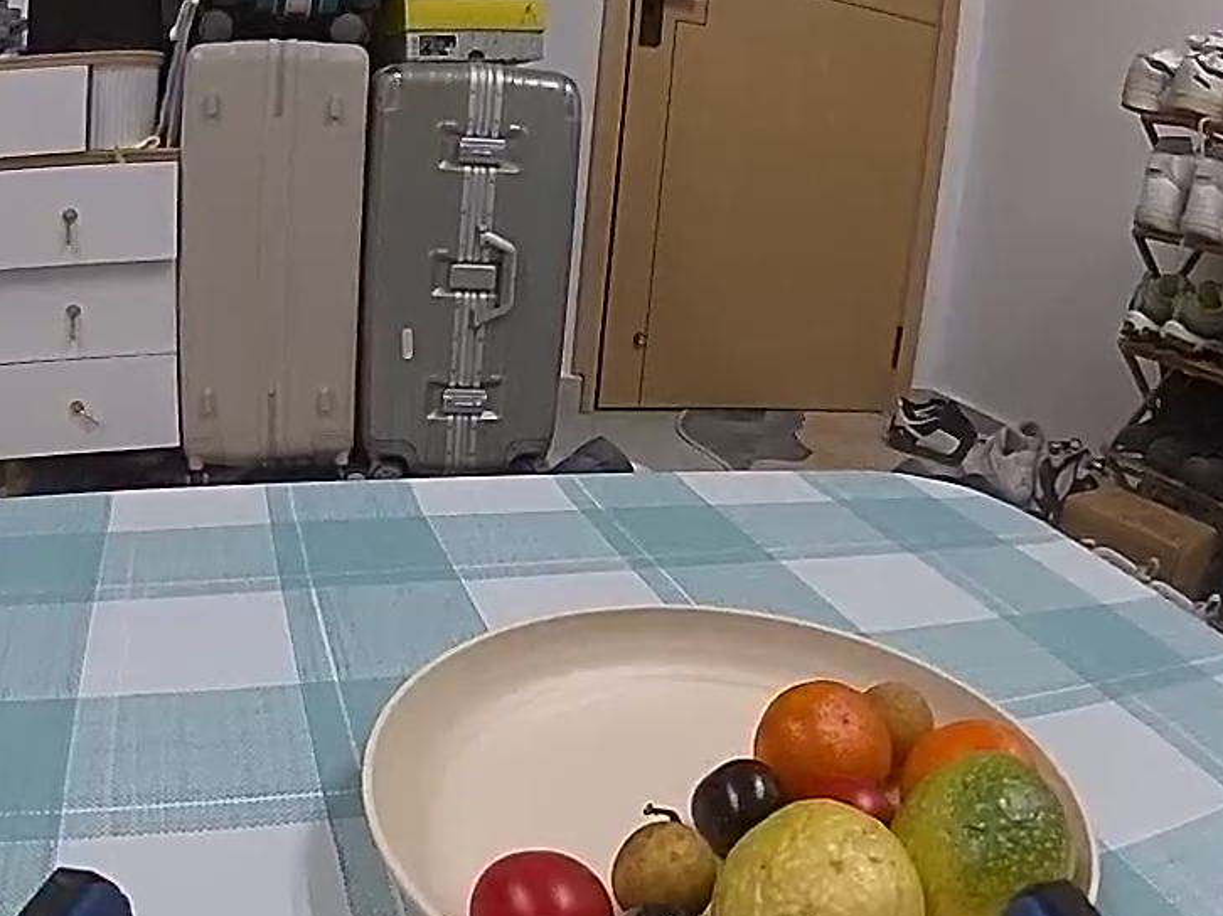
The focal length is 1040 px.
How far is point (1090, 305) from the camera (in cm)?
201.0
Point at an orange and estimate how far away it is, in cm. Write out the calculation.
Position in the image: (821, 736)
Edges: (753, 750), (887, 724)
Size in pixels = sqrt((887 - 753)^2 + (750 - 724)^2) = 136 px
Real size ≈ 3.8 cm
Distance = focal length * real size / size in pixels = 1040 * 3.8 / 136 = 29.1 cm
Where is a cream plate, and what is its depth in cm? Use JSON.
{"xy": [550, 729], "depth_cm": 31.6}
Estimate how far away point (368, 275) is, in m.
1.603
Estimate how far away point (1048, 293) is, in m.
2.137
